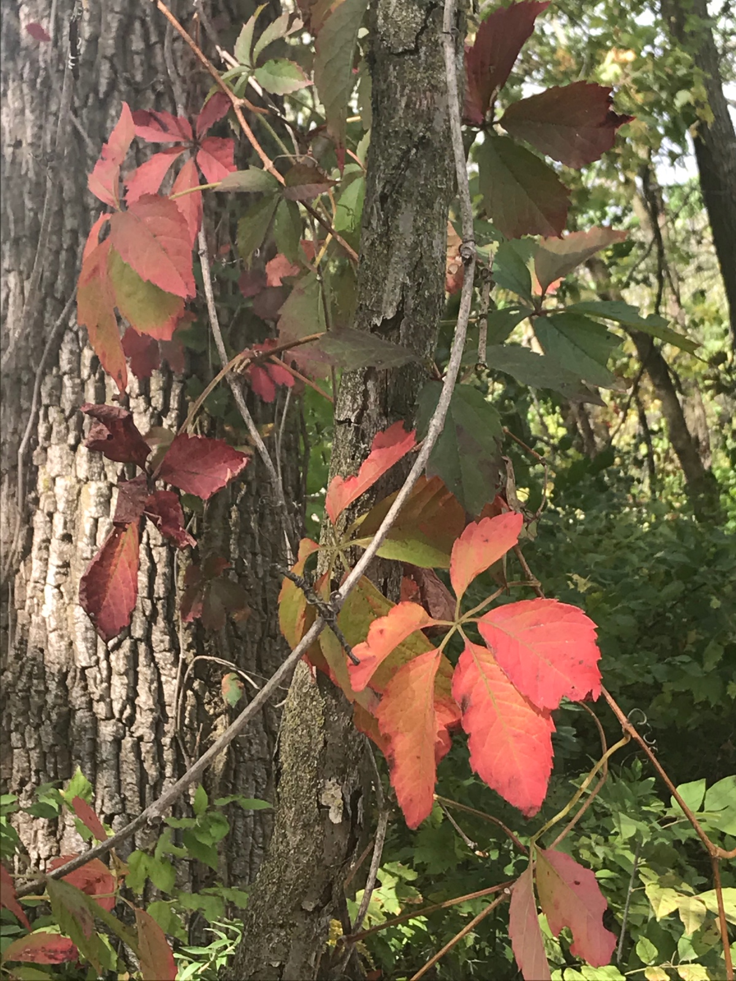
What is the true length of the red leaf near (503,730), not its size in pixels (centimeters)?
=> Around 9.1 centimeters long.
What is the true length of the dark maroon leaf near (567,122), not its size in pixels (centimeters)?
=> Around 8.2 centimeters long.
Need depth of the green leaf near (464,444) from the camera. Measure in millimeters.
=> Estimated at 552 millimeters.
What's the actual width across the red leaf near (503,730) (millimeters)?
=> 43 millimeters wide.
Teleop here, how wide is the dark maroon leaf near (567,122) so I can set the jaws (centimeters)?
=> Something like 5.1 centimeters.
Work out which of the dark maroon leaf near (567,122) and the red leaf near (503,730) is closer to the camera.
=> The red leaf is closer.
